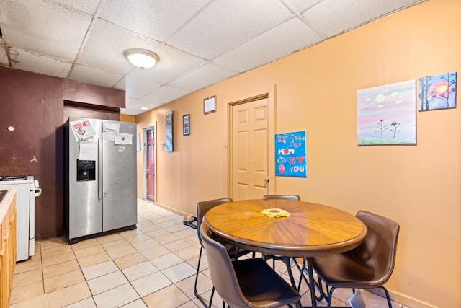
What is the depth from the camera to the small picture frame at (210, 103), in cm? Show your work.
Opposite edges: (209, 96), (209, 113)
Actual size across the line of sight ≈ 30.5 cm
Apparent size = 113 - 96 = 17 px
Focal length ≈ 210 px
Distance from the camera = focal length * actual size / apparent size = 210 * 30.5 / 17 = 376.8 cm
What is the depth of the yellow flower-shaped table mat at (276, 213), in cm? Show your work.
Opposite edges: (261, 213), (290, 213)
Actual size across the line of sight ≈ 23.4 cm
Apparent size = 290 - 261 = 29 px
Distance from the camera = focal length * actual size / apparent size = 210 * 23.4 / 29 = 169.4 cm
